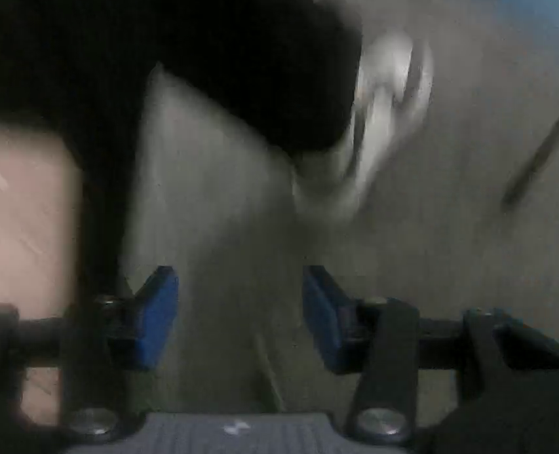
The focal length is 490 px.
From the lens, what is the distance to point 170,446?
0.184 ft

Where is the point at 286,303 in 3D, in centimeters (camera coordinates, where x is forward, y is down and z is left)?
(61.4, 9.7, -0.9)

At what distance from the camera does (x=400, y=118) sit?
2.050 ft

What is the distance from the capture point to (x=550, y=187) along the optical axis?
547 mm

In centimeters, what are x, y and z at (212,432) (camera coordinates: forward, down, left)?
(6.0, 2.7, 0.8)

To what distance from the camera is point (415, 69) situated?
2.097 feet

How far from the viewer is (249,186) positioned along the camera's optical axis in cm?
71.6

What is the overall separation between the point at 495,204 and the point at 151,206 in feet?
1.743

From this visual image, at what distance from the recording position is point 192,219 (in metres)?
0.742

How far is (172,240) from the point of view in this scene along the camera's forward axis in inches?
29.24

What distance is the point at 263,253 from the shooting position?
661 millimetres

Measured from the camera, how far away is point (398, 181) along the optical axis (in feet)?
2.067

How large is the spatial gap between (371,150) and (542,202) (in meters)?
0.232

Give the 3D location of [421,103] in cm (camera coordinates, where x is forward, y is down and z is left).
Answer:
(63.4, -16.5, -19.6)

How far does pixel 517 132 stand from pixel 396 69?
0.613 ft

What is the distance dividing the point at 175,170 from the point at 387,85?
37.2cm
